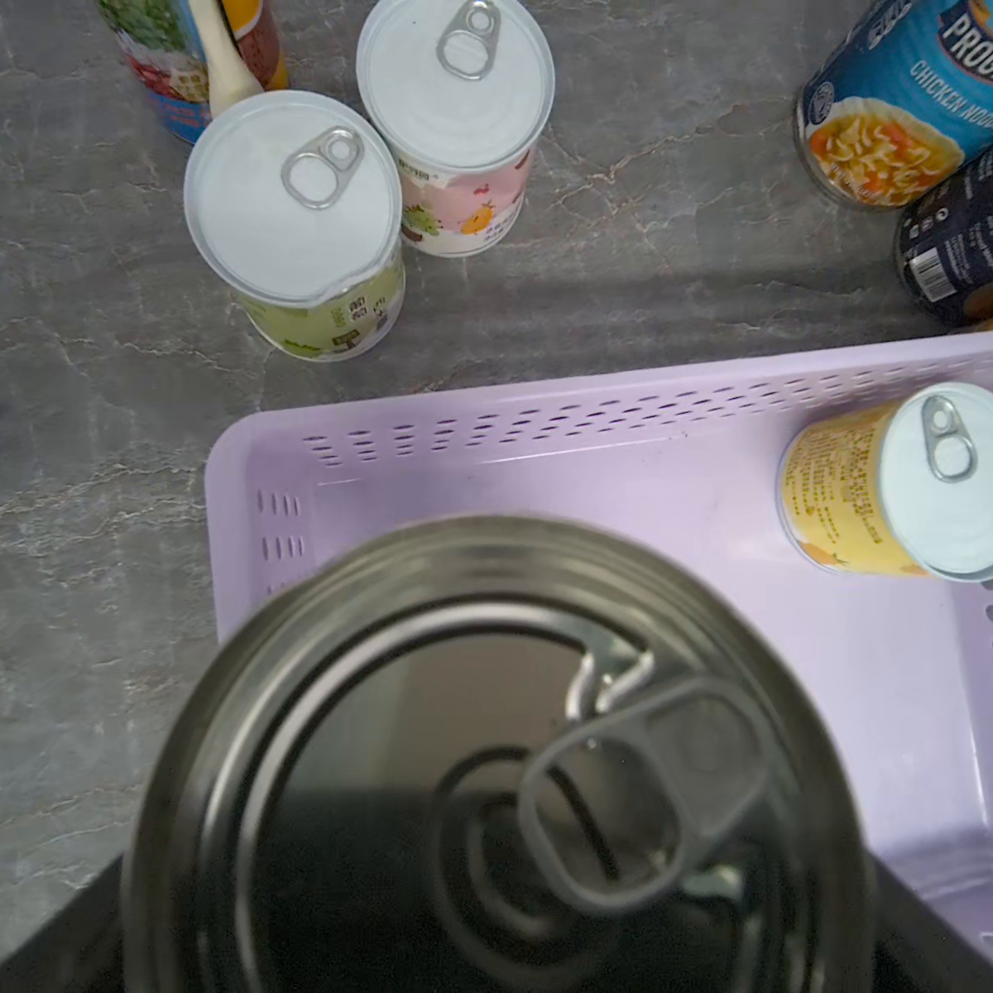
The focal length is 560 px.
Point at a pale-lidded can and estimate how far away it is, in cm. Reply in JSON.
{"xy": [454, 59], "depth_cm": 21.1}
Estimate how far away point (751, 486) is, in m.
0.275
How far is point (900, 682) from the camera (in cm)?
27.8
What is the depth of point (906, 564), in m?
0.222
